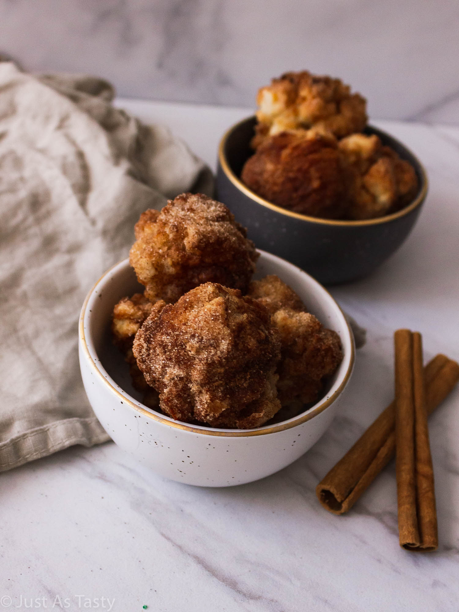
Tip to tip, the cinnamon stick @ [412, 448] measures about 9.9 cm.
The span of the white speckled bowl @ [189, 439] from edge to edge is 10.0 cm.
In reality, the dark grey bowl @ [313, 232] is 10.0 cm wide.
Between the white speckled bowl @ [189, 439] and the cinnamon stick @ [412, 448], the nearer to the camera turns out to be the white speckled bowl.
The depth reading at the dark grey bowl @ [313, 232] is 42.4 cm.
